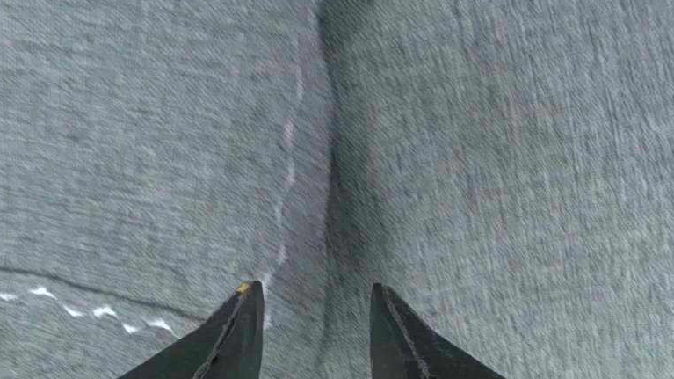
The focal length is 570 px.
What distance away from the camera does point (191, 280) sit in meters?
0.168

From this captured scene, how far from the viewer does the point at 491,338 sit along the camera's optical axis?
0.165 meters

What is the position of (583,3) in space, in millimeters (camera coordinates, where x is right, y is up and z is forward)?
(63, 47, 152)

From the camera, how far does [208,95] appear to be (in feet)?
0.526

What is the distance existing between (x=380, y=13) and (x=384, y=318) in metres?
0.080

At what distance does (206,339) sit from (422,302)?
0.079m

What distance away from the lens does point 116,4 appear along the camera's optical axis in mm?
158

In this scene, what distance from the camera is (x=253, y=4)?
0.513 feet

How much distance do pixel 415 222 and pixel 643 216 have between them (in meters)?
0.062

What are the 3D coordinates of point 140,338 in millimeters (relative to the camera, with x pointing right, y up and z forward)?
(-61, -46, 171)

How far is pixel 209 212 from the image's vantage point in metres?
0.165

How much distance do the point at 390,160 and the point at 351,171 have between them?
0.037 feet

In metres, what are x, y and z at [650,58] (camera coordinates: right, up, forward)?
(0.081, 0.034, 0.152)

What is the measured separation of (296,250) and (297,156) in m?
0.027

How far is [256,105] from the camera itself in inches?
6.29

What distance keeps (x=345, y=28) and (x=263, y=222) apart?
0.190 ft

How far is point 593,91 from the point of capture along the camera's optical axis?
15.4 cm

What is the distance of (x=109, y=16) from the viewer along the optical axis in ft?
0.521
